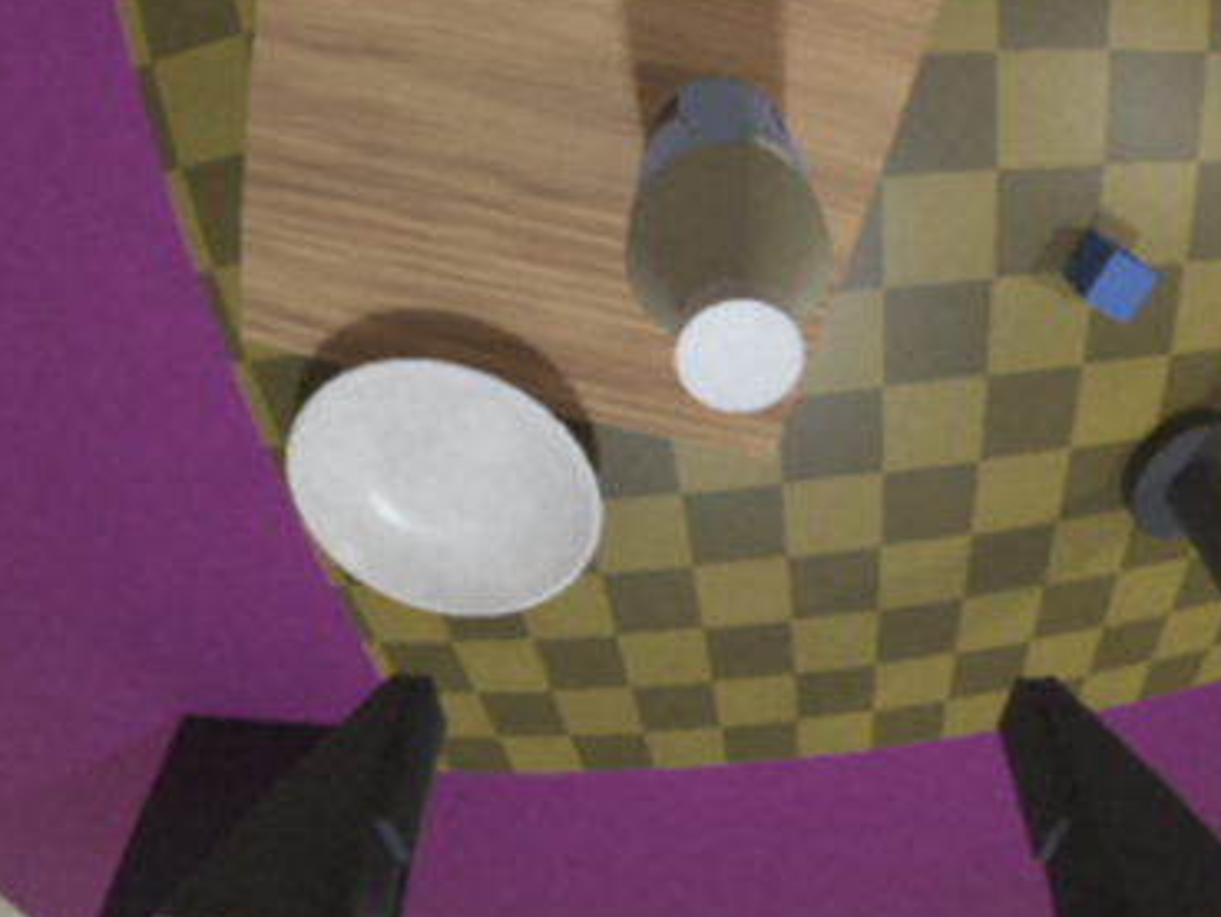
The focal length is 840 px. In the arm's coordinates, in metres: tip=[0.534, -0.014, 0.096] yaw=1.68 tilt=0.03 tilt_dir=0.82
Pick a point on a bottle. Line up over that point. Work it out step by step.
Bottle: at (726, 240)
Spot straight below the gripper: (709, 362)
Gap right in the picture ≈ 0.005 m
Gap up in the picture ≈ 0.019 m
Picture right, in the arm's axes = (cos(yaw), sin(yaw)) = (cos(1.68), sin(1.68)) = (-0.109, 0.994)
Picture up, in the arm's axes = (-sin(yaw), cos(yaw)) = (-0.994, -0.109)
Move = gap right * picture right + gap up * picture up = 0.005 * (-0.109, 0.994) + 0.019 * (-0.994, -0.109) = (-0.019, 0.003) m
New position = tip + move = (0.534, -0.014) + (-0.019, 0.003) = (0.515, -0.011) m
Length of the move = sqrt((-0.019)^2 + 0.003^2) = 0.019 m
Lined up to begin with (within 0.02 m)? 0.019 < 0.02, so yes
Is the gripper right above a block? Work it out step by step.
Block: at (1106, 276)
Spot straight below the gripper: (709, 362)
Gap right in the picture ≈ 0.196 m
Gap up in the picture ≈ -0.049 m (as if seen from straight overhead; perspective puts the point's pixel above the landing spot)
Picture right, in the arm's axes = (cos(yaw), sin(yaw)) = (cos(1.68), sin(1.68)) = (-0.109, 0.994)
Picture up, in the arm's axes = (-sin(yaw), cos(yaw)) = (-0.994, -0.109)
Move = gap right * picture right + gap up * picture up = 0.196 * (-0.109, 0.994) + (-0.049) * (-0.994, -0.109) = (0.027, 0.200) m
New position = tip + move = (0.534, -0.014) + (0.027, 0.200) = (0.561, 0.186) m
Length of the move = sqrt(0.027^2 + 0.200^2) = 0.202 m
Lined up (within 0.02 m)? 0.202 >= 0.02, so no
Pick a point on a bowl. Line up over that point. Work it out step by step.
Bowl: at (445, 488)
Spot straight below the gripper: (709, 362)
Gap right in the picture ≈ -0.144 m
Gap up in the picture ≈ -0.192 m
Picture right, in the arm's axes = (cos(yaw), sin(yaw)) = (cos(1.68), sin(1.68)) = (-0.109, 0.994)
Picture up, in the arm's axes = (-sin(yaw), cos(yaw)) = (-0.994, -0.109)
Move = gap right * picture right + gap up * picture up = -0.144 * (-0.109, 0.994) + (-0.192) * (-0.994, -0.109) = (0.207, -0.122) m
New position = tip + move = (0.534, -0.014) + (0.207, -0.122) = (0.741, -0.136) m
Length of the move = sqrt(0.207^2 + (-0.122)^2) = 0.240 m
Lined up to begin with (within 0.02 m)? 0.240 >= 0.02, so no
